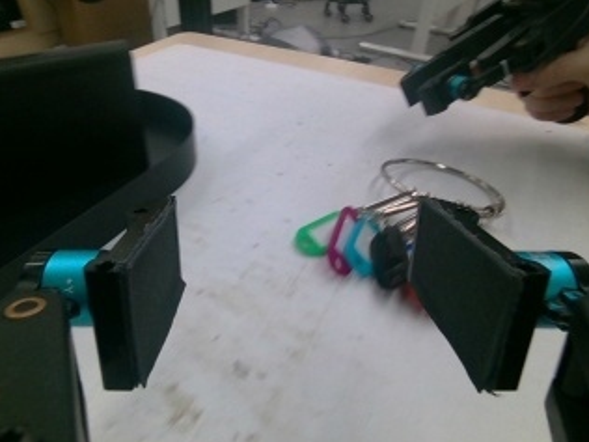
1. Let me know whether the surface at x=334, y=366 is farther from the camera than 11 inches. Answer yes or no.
no
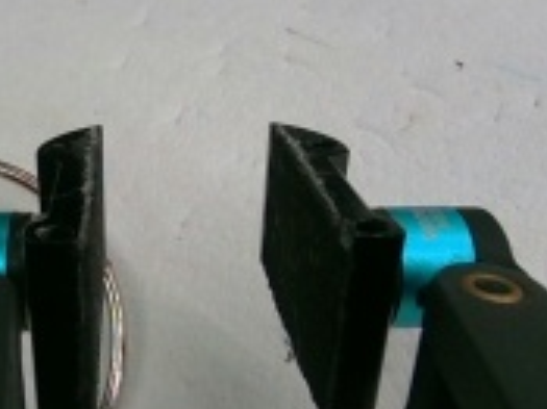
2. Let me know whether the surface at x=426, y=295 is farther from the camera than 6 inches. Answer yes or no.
no
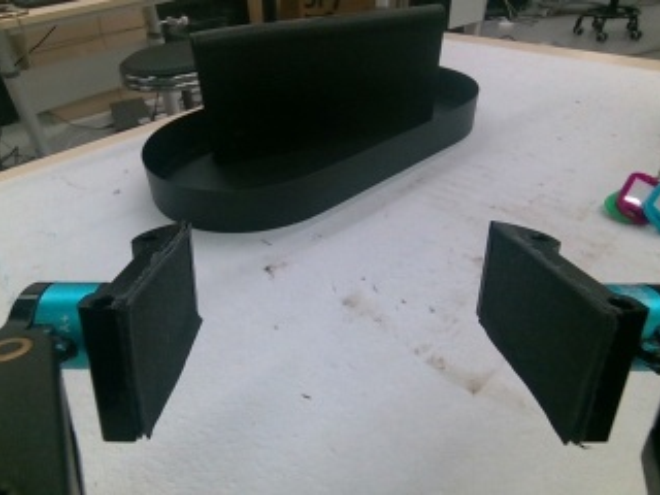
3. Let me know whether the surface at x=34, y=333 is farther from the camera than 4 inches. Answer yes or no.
no
